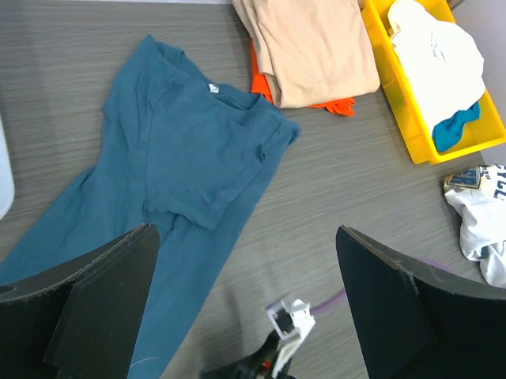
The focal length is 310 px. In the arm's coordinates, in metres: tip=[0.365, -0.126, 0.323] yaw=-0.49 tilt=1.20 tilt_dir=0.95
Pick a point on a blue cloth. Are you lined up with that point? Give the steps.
Blue cloth: pixel (192, 154)
Where the gripper would land if it went straight down: (175, 266)
Error right in the picture: about 0.012 m
Error up in the picture: about 0.160 m
Picture right, in the arm's axes = (cos(yaw), sin(yaw)) = (cos(-0.49), sin(-0.49)) = (0.882, -0.471)
Picture up, in the arm's axes = (-sin(yaw), cos(yaw)) = (0.471, 0.882)
Move = error right * picture right + error up * picture up = 0.012 * (0.882, -0.471) + 0.160 * (0.471, 0.882) = (0.086, 0.135) m
New position = tip + move = (0.365, -0.126) + (0.086, 0.135) = (0.451, 0.009) m
Length of the move = sqrt(0.086^2 + 0.135^2) = 0.160 m
Lined up (within 0.02 m)? 0.160 >= 0.02, so no
